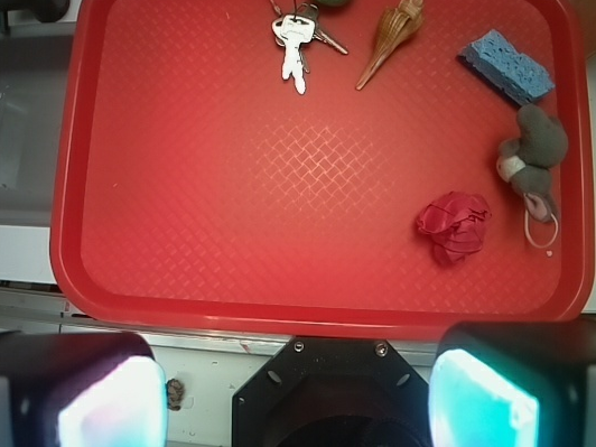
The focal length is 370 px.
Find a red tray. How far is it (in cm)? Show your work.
Location: (100, 174)
Endpoints: (62, 133), (589, 155)
Span in pixels = sqrt((589 - 62)^2 + (155 - 133)^2) = 527 px
Actual span ≈ 40.6 cm
Depth = focal length * actual span / span in pixels = 370 * 40.6 / 527 = 28.5 cm
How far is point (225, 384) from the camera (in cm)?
27.8
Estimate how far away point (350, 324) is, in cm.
25.9
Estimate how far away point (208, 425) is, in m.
0.28
